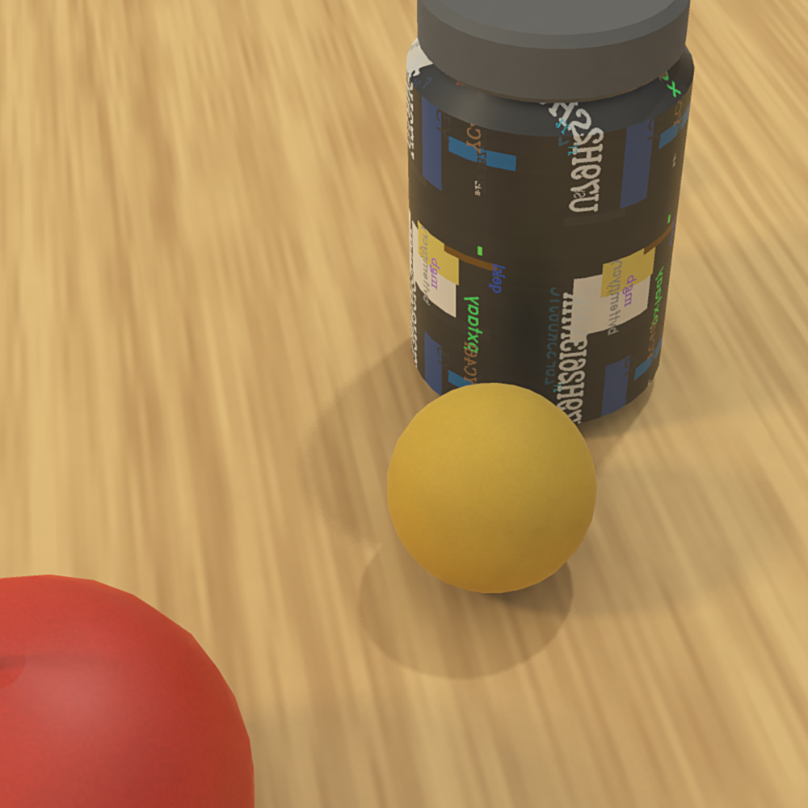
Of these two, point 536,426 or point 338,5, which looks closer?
point 536,426

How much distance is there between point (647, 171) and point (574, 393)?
0.187ft

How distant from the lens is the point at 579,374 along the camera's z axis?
1.138 feet

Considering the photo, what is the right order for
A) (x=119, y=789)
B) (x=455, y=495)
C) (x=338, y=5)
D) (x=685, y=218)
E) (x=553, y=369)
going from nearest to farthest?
(x=119, y=789), (x=455, y=495), (x=553, y=369), (x=685, y=218), (x=338, y=5)

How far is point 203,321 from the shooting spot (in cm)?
39.8

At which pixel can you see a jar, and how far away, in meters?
[545, 193], 0.314 meters

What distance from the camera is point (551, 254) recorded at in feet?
1.063

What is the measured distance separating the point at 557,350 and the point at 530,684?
77 millimetres

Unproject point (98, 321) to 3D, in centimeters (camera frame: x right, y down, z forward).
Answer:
(-8.0, -2.1, 39.9)

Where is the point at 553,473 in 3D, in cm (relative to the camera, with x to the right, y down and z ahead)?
(2.9, 1.4, 30.0)

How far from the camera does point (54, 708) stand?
0.223 meters

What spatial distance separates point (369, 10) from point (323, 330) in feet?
0.588

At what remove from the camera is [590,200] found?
31.6cm

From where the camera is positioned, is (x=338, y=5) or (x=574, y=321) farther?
(x=338, y=5)

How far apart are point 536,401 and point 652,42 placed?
0.075 metres

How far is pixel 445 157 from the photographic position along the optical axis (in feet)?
1.050

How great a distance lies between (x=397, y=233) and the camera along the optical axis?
0.427 metres

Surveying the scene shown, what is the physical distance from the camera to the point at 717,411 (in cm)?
36.8
